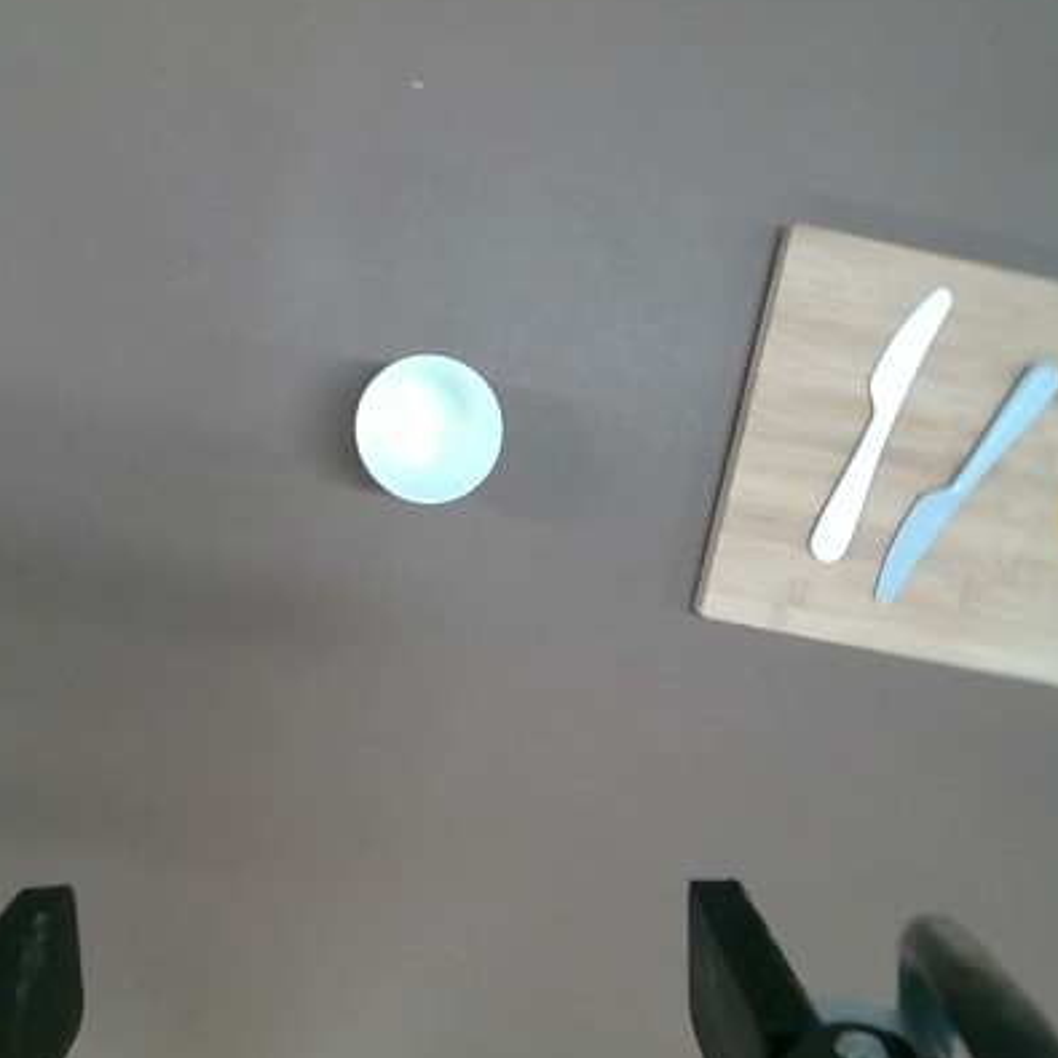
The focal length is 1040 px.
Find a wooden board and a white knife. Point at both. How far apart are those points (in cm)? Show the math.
Wooden board: at (1008, 598), depth ~ 64.5 cm
White knife: at (893, 376), depth ~ 61.7 cm
Offset in the image plane ~ 15.9 cm
Depth offset = 64.5 - 61.7 = 2.8 cm
Distance = sqrt(offset in the image plane**2 + depth offset**2) = sqrt(15.9**2 + 2.8**2) = 16.1 cm
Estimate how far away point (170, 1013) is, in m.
0.661
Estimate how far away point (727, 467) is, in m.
0.631
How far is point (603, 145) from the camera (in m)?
0.600
